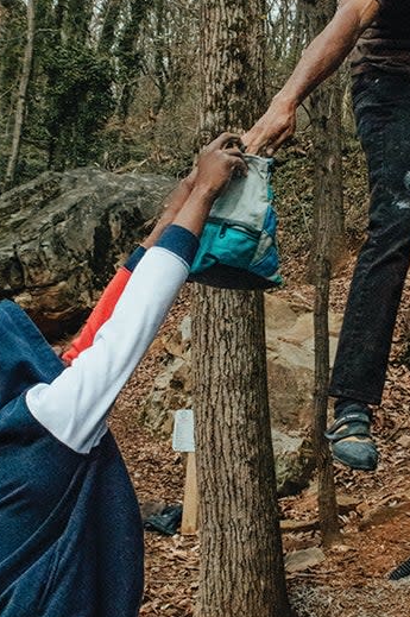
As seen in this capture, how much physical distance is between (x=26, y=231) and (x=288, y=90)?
13111 millimetres

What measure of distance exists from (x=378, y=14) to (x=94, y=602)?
221 centimetres

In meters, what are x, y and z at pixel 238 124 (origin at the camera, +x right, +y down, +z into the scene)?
(0.19, -1.04, 4.92)

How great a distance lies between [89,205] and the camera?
15785 mm

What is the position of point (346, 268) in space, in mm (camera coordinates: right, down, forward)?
(2161, -625, 13467)

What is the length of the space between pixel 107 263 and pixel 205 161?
12.8 m

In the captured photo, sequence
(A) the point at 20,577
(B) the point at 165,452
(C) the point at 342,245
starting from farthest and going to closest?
1. (C) the point at 342,245
2. (B) the point at 165,452
3. (A) the point at 20,577

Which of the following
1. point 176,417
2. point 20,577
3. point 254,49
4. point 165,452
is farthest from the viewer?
point 165,452

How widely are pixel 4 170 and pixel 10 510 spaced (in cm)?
2298

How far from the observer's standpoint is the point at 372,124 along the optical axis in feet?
10.6

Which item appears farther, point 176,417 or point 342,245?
point 342,245

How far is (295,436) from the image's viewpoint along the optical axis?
840cm

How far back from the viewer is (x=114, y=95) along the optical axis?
2213 cm

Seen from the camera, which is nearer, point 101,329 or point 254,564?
point 101,329

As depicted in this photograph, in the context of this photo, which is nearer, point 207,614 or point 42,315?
point 207,614

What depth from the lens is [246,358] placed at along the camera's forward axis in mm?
5235

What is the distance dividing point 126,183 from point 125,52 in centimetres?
659

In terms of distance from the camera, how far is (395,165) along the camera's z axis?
3137 millimetres

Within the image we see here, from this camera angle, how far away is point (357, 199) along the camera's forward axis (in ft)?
50.3

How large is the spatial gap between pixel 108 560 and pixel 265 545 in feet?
10.5

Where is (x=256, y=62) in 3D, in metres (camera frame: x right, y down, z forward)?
(0.29, -1.41, 4.98)

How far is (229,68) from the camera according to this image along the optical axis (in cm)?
491

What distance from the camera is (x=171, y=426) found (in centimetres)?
995
